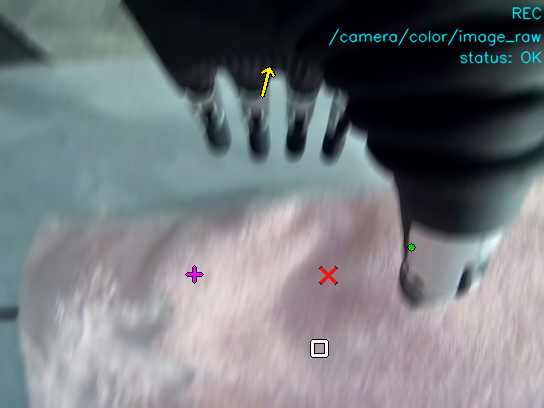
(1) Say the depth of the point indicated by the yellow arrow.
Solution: 7.5 centimetres
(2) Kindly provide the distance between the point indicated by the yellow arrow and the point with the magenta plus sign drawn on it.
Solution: 15.6 centimetres
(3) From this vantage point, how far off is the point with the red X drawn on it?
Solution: 18.0 centimetres
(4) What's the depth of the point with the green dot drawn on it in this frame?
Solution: 8.6 centimetres
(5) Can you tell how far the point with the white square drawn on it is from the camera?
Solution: 16.7 centimetres
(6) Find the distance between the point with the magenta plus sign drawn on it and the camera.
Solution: 18.9 centimetres
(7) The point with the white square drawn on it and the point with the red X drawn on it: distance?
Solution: 4.6 centimetres
